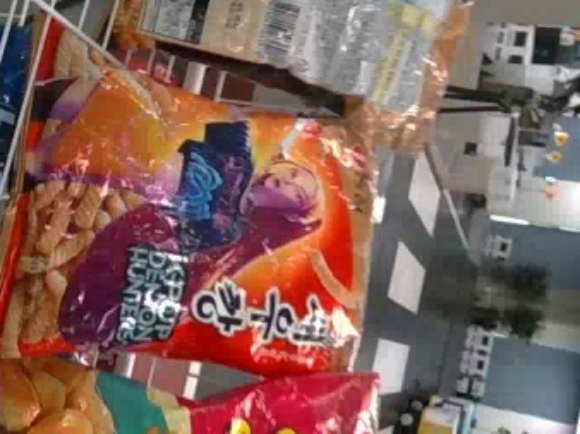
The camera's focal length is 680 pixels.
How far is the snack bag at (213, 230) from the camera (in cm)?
38.4
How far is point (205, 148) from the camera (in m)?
0.356
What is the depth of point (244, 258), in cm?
36.5
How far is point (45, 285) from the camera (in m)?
0.333
